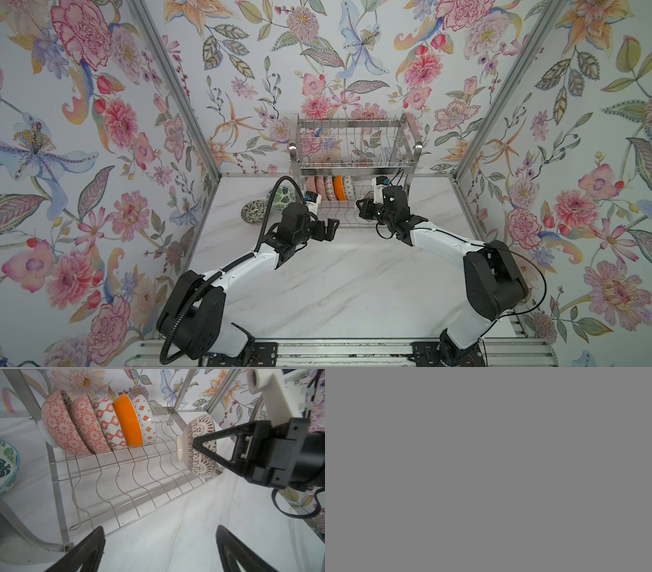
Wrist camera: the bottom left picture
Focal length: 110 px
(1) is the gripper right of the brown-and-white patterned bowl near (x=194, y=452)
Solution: no
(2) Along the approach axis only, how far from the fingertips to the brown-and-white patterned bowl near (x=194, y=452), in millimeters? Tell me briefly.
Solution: The approach-axis offset between the TCP and the brown-and-white patterned bowl near (x=194, y=452) is 103 mm.
